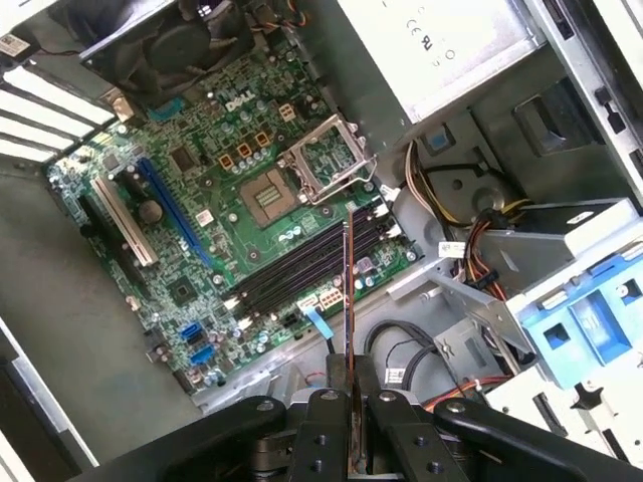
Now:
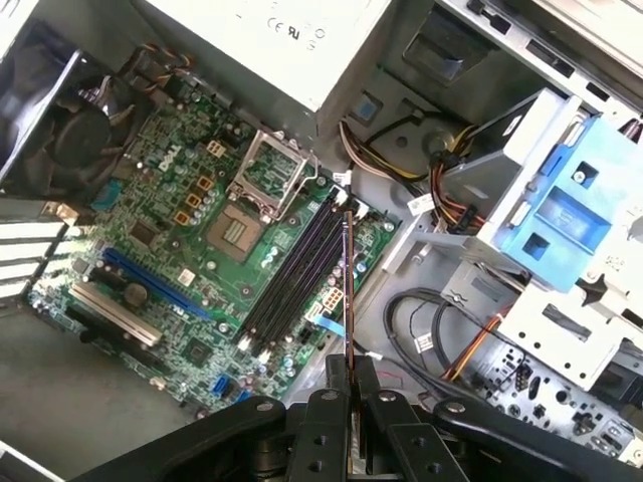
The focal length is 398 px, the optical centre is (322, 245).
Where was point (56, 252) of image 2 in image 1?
[94, 139]
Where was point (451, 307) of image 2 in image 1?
[434, 355]
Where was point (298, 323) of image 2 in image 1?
[288, 307]
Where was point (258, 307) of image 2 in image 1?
[258, 275]
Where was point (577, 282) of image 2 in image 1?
[576, 385]
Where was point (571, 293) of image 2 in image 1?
[566, 392]
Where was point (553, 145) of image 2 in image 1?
[611, 252]
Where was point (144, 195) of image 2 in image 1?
[200, 124]
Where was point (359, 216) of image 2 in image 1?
[389, 234]
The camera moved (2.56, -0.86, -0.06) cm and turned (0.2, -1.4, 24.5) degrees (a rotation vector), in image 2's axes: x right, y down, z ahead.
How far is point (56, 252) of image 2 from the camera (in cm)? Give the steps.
In image 1: (94, 139)
Lens distortion: small
Without the rotation = (94, 139) rotated by (-0.2, 1.4, -24.5) degrees = (84, 242)
Parallax in x = 84 - 56 = 28 px
Pixels from centre = 84 - 322 = -238 px
Depth = (focal length * move right - pixels from centre * move ahead) / parallax = (398 * 2.56 - (-238) * (-0.06)) / 28 = (1018.88 - 14.28) / 28 = 1004.6 / 28 = 35.9 cm
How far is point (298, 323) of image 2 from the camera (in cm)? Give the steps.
In image 1: (288, 307)
Lens distortion: small
Without the rotation = (288, 307) rotated by (-0.2, 1.4, -24.5) degrees = (326, 315)
Parallax in x = 326 - 298 = 28 px
Pixels from centre = 326 - 322 = 4 px
Depth = (focal length * move right - pixels from centre * move ahead) / parallax = (398 * 2.56 - 4 * (-0.06)) / 28 = (1018.88 - (-0.24)) / 28 = 1019.12 / 28 = 36.4 cm
